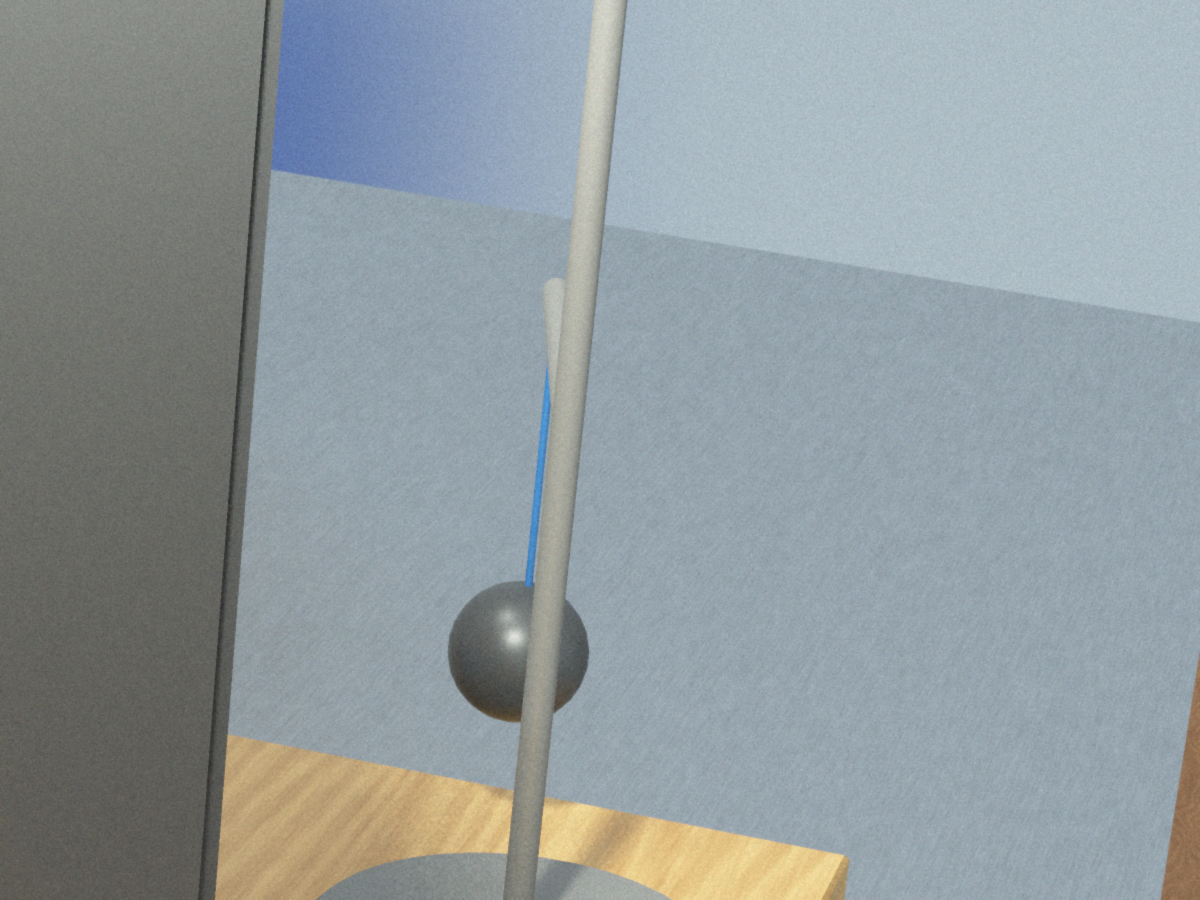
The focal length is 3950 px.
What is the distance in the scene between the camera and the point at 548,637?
4.495 ft

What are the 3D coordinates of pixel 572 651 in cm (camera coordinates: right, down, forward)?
(-1.0, 7.5, 148.0)

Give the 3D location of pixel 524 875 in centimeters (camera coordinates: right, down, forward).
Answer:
(-2.7, 15.1, 139.8)

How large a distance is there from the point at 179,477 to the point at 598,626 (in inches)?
130.76

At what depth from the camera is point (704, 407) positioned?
5147 mm

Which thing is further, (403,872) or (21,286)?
(403,872)

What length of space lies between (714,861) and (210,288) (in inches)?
22.63

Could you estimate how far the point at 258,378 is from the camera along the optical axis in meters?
5.07

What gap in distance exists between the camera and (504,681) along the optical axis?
57.97 inches

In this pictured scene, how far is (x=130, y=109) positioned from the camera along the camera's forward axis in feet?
3.25

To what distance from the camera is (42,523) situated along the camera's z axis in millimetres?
1022

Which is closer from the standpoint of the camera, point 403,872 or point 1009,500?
point 403,872

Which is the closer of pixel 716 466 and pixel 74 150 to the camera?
pixel 74 150

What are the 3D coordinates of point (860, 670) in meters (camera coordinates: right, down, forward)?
(0.283, 0.239, 4.290)

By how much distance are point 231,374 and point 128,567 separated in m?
0.06

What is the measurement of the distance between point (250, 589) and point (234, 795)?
9.210 feet

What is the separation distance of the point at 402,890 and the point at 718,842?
0.16 meters

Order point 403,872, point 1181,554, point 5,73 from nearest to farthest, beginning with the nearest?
1. point 5,73
2. point 403,872
3. point 1181,554

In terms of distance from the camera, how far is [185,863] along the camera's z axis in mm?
1059

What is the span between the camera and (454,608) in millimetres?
4346

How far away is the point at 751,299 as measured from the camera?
5665 millimetres

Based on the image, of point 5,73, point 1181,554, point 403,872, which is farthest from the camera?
point 1181,554

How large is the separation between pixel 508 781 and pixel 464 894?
8.082ft
